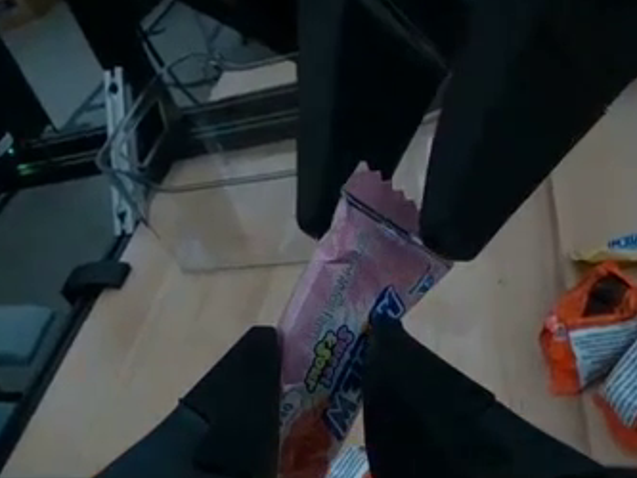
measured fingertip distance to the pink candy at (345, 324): 0.8 centimetres.
